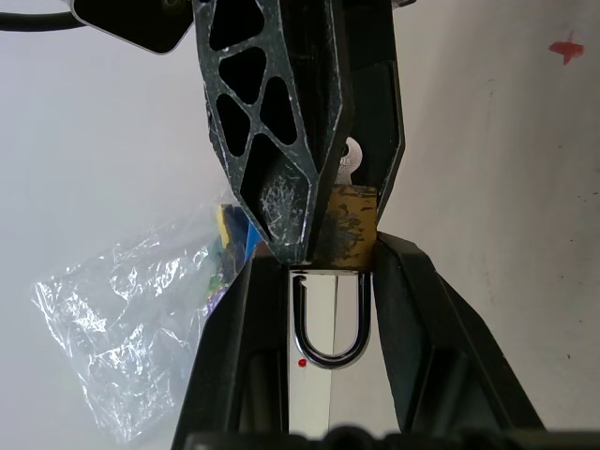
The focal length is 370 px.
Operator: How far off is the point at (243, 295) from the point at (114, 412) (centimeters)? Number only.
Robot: 53.9
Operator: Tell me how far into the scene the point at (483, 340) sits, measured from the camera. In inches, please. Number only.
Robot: 2.5
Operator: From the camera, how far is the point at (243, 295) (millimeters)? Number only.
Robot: 68
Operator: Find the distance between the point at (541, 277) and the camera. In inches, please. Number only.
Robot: 5.1
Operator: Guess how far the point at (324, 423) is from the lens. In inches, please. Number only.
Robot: 11.6
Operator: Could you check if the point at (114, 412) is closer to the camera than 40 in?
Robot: yes
